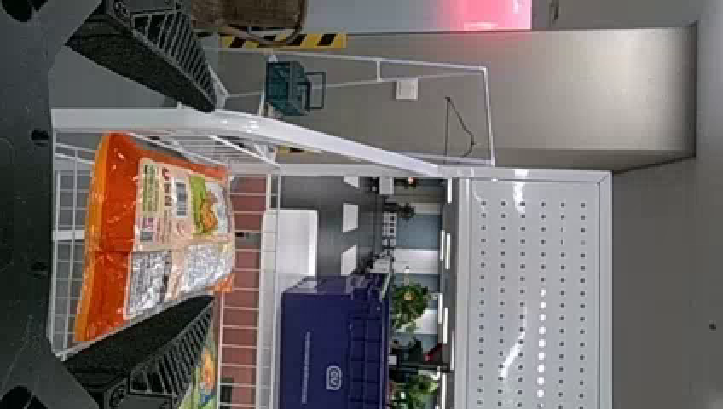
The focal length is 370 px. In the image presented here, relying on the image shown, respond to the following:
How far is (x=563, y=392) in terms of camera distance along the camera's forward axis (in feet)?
1.529

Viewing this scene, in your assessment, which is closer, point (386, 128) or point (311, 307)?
point (311, 307)

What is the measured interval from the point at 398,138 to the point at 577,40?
1124 mm

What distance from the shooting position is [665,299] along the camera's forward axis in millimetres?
2064

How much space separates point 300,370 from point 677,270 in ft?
6.878

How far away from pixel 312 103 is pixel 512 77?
1.154 m

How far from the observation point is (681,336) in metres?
1.931

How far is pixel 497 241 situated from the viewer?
0.480m

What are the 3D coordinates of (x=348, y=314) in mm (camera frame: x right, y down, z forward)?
(-39, 338, 1120)

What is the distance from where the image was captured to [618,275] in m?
2.530

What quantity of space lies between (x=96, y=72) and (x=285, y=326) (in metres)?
1.192

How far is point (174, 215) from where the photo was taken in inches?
13.25

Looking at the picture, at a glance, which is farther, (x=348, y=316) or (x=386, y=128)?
(x=386, y=128)

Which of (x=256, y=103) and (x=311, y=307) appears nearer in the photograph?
(x=311, y=307)

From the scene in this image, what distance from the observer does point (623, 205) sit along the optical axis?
2526 millimetres

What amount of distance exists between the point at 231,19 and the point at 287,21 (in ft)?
0.737

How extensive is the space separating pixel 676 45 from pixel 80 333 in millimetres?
2685

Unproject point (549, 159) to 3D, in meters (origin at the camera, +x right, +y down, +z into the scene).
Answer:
(1.162, -0.270, 2.270)

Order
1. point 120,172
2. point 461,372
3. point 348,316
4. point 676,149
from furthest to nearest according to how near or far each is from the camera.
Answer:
point 676,149 > point 348,316 > point 461,372 > point 120,172

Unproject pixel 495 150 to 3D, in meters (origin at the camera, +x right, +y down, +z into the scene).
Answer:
(0.762, -0.298, 2.103)

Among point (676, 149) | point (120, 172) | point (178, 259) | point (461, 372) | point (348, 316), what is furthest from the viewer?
point (676, 149)

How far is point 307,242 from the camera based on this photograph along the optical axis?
1450mm

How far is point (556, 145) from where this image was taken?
201.5cm
